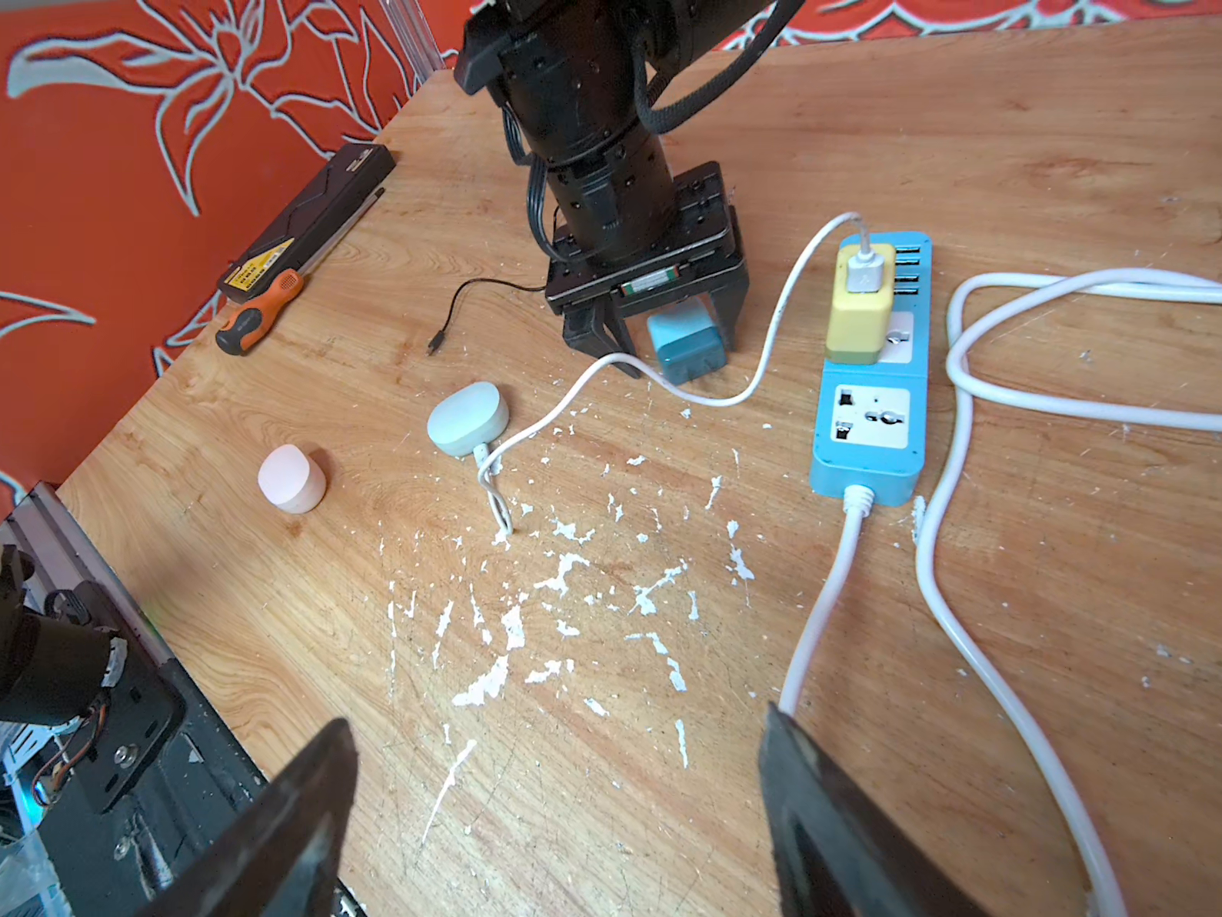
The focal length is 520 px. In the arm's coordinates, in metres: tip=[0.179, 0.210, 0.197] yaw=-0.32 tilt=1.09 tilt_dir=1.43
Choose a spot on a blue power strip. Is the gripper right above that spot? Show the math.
Blue power strip: pixel (871, 401)
Where the gripper would land: (694, 794)
Offset right in the image: about 0.119 m
Offset up in the image: about 0.163 m
Image right, in the arm's axes = (cos(yaw), sin(yaw)) = (cos(-0.32), sin(-0.32)) = (0.949, -0.315)
Image up, in the arm's axes = (-sin(yaw), cos(yaw)) = (0.315, 0.949)
Move = offset right * image right + offset up * image up = 0.119 * (0.949, -0.315) + 0.163 * (0.315, 0.949) = (0.164, 0.117) m
New position = tip + move = (0.179, 0.210) + (0.164, 0.117) = (0.343, 0.327) m
Distance to move = sqrt(0.164^2 + 0.117^2) = 0.201 m
Lined up (within 0.02 m)? 0.201 >= 0.02, so no
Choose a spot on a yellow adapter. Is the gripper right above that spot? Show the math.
Yellow adapter: pixel (861, 309)
Where the gripper would land: (694, 794)
Offset right in the image: about 0.116 m
Offset up in the image: about 0.185 m
Image right, in the arm's axes = (cos(yaw), sin(yaw)) = (cos(-0.32), sin(-0.32)) = (0.949, -0.315)
Image up, in the arm's axes = (-sin(yaw), cos(yaw)) = (0.315, 0.949)
Move = offset right * image right + offset up * image up = 0.116 * (0.949, -0.315) + 0.185 * (0.315, 0.949) = (0.168, 0.139) m
New position = tip + move = (0.179, 0.210) + (0.168, 0.139) = (0.347, 0.349) m
Distance to move = sqrt(0.168^2 + 0.139^2) = 0.218 m
Lined up (within 0.02 m)? 0.218 >= 0.02, so no
